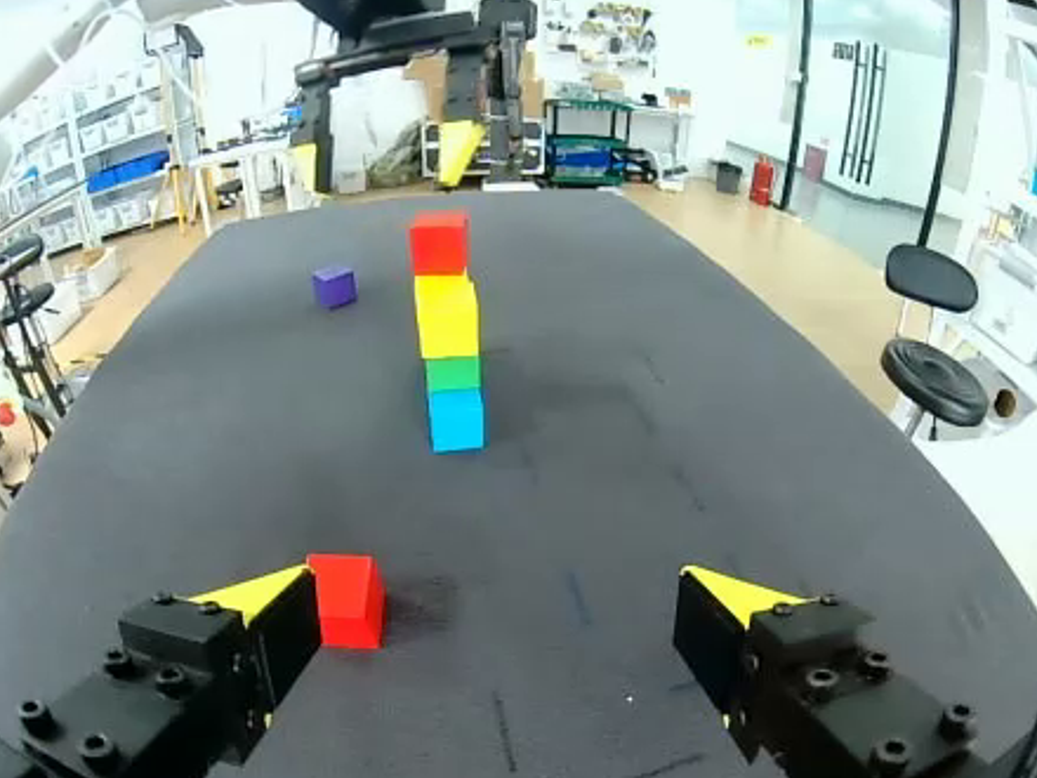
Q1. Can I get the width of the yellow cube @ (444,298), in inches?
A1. I'd say 1.2 in.

